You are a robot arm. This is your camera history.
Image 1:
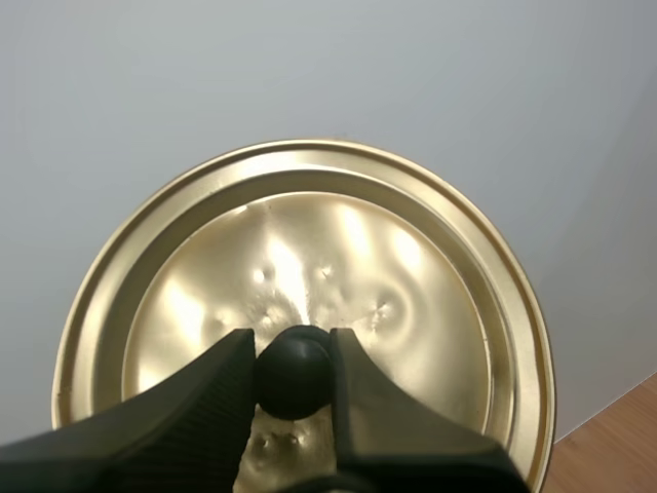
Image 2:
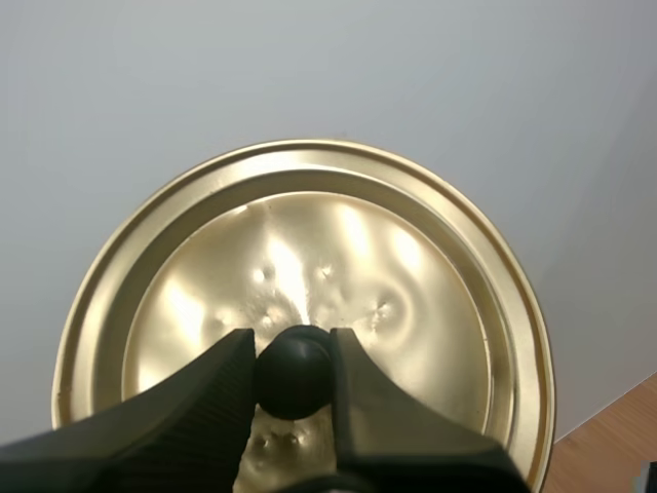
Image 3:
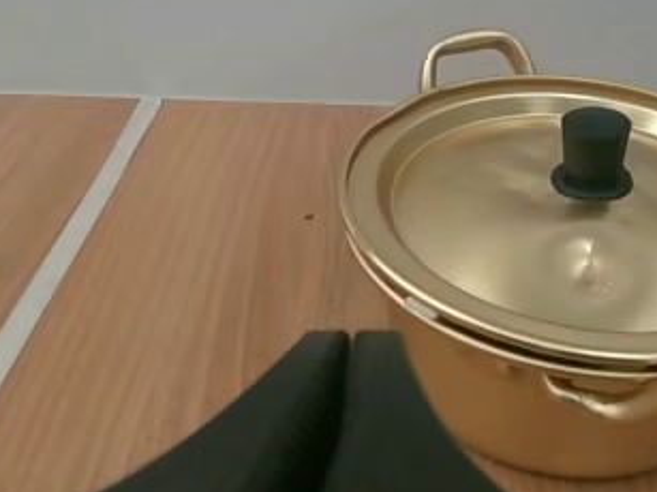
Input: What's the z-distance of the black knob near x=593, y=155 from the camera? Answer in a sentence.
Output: Its depth is about 26.4 centimetres.
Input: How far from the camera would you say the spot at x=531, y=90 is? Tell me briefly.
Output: Somewhere near 34.2 centimetres.
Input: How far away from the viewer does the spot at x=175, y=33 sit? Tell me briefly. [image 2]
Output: Roughly 26.4 centimetres from the viewpoint.
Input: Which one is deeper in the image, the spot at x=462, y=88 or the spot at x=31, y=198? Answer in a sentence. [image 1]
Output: My answer is the spot at x=462, y=88.
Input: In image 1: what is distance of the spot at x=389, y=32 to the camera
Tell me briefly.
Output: 29.9 centimetres from the camera.
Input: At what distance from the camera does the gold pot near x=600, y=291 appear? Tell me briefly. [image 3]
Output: Approximately 24.1 centimetres.
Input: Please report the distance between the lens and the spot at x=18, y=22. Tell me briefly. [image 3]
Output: Looks like 48.9 centimetres.
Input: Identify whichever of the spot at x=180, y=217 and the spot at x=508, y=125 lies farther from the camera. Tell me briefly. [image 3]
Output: Looks like the spot at x=180, y=217.
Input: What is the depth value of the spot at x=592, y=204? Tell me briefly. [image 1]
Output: 41.7 centimetres from the camera.
